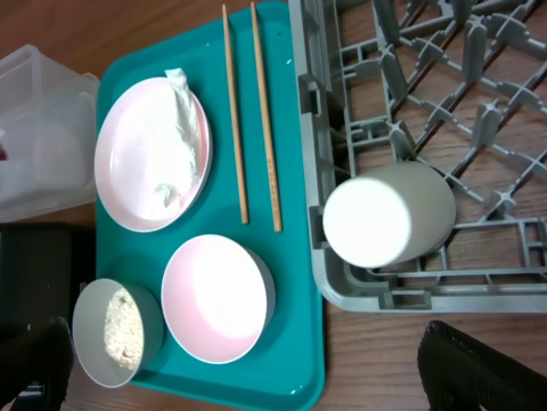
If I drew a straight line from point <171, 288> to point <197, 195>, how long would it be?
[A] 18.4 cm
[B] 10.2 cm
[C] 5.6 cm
B

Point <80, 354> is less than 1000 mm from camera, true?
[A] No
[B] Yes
B

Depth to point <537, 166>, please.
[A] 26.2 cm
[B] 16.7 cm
A

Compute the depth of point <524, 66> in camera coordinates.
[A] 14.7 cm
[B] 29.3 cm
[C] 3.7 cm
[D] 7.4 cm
B

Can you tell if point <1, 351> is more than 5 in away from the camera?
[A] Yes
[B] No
B

